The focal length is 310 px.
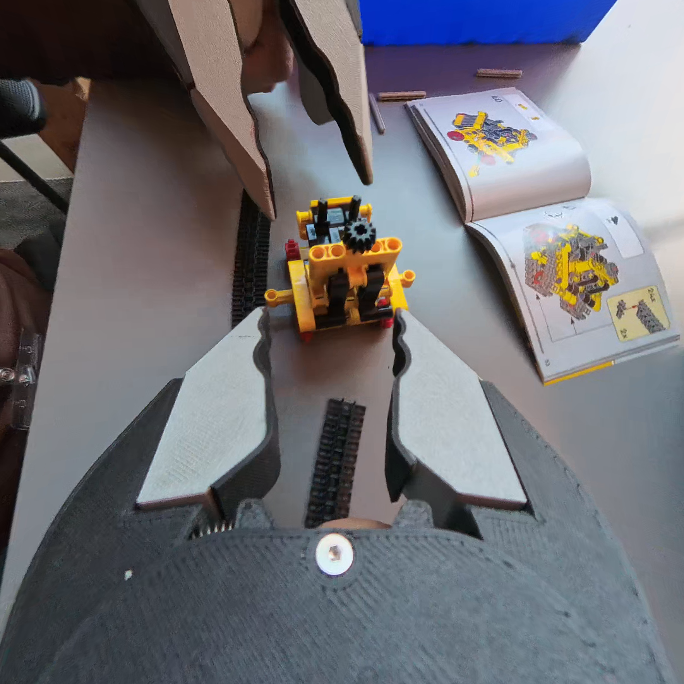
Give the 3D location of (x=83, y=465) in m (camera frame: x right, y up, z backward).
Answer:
(-0.133, -0.063, -0.156)

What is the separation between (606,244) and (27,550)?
36.2 cm

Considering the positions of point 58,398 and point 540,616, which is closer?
point 540,616

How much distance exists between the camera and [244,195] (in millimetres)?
215

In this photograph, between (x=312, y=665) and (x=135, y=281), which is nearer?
(x=312, y=665)

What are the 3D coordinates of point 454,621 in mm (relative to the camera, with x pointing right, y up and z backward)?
(15, -38, -44)

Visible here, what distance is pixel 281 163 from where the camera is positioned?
0.228m

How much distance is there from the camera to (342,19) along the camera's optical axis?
0.497ft

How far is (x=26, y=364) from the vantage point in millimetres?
237

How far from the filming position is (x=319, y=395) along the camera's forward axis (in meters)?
0.178

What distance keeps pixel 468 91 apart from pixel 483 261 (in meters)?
0.166

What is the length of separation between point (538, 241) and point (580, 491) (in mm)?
185

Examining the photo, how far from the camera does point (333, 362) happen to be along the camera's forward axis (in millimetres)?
185

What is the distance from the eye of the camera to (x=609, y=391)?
193 millimetres

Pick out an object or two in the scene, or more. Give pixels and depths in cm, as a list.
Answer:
- blue block [484, 5]: 25.6 cm

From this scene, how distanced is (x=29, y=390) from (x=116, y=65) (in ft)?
0.840

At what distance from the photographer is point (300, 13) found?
0.144m

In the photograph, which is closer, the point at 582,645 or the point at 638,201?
the point at 582,645
